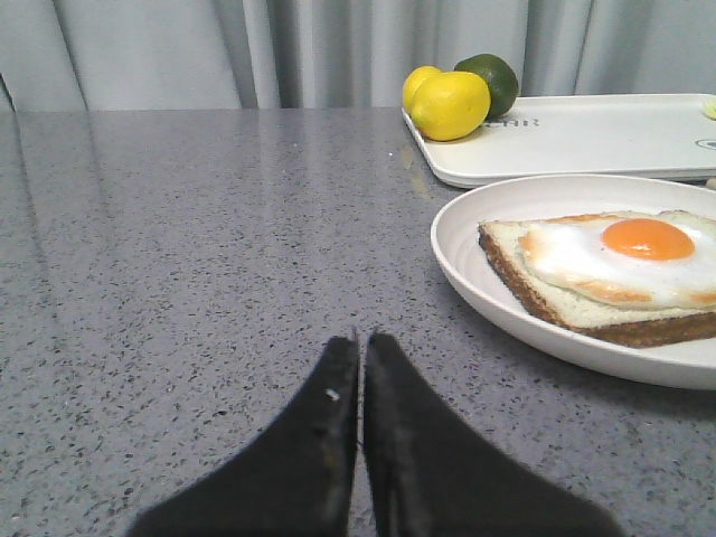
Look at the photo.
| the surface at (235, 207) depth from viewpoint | 39.4cm |
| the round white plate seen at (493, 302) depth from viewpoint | 22.0cm |
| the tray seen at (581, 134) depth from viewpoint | 55.1cm |
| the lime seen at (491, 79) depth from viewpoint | 55.9cm |
